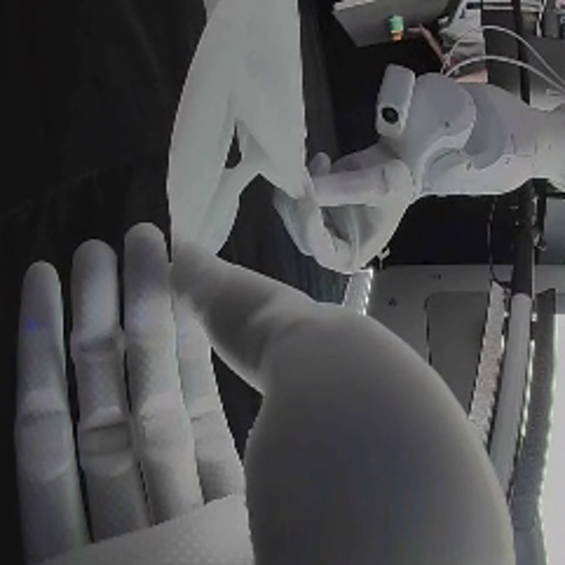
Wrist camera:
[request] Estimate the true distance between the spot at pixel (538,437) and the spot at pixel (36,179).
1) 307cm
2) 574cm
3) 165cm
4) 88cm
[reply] 4
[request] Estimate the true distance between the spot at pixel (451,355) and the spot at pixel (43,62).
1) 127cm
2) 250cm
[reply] 2
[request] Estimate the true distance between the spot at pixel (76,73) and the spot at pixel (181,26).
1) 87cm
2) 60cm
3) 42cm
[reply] 3
